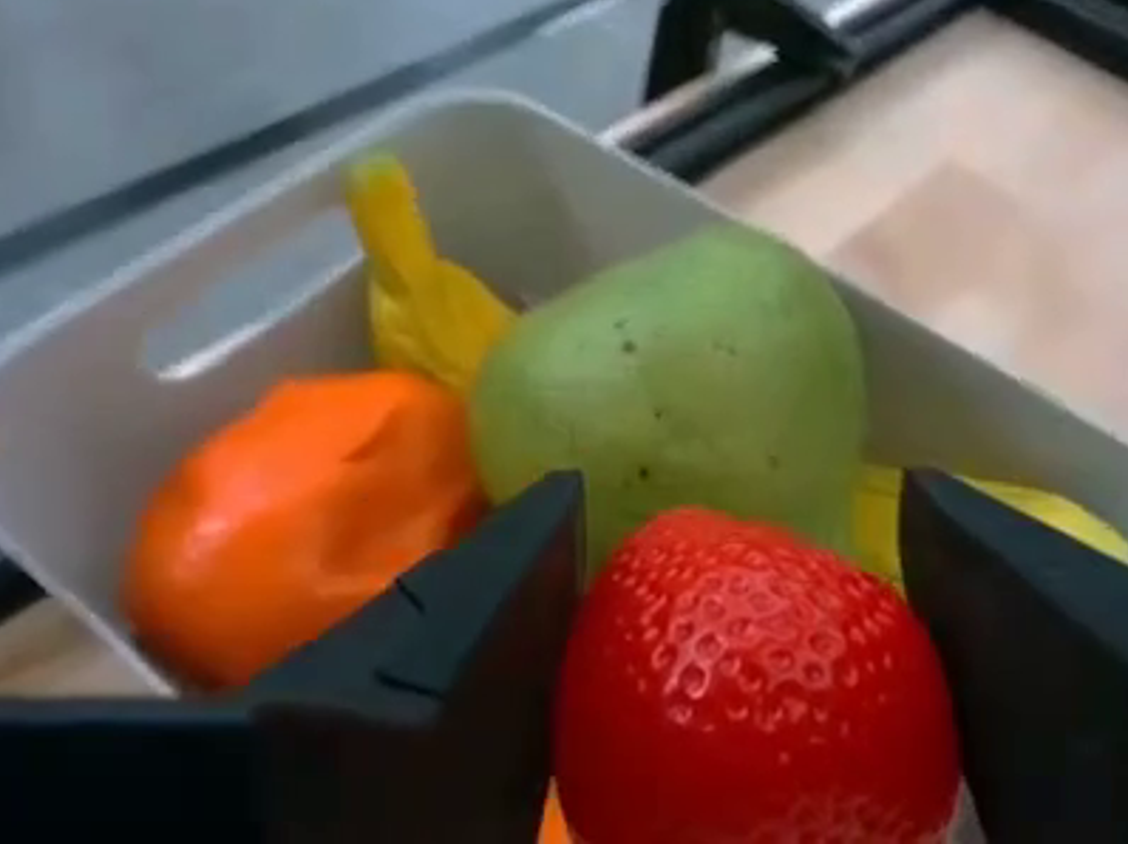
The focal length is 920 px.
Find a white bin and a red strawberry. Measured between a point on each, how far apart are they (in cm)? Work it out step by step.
White bin: at (66, 403), depth ≈ 16.6 cm
Red strawberry: at (749, 678), depth ≈ 7.9 cm
Gap across the image ≈ 11.8 cm
Depth gap = 16.6 − 7.9 = 8.7 cm
Straight-line distance = √(gap across the image² + depth gap²) = √(11.8² + 8.7²) = 14.7 cm
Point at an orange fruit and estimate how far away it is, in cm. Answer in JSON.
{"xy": [293, 505], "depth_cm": 16.2}
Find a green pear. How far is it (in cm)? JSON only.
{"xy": [673, 378], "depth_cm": 14.5}
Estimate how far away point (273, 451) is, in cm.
16.9
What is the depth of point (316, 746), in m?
0.041
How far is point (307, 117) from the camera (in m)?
1.668
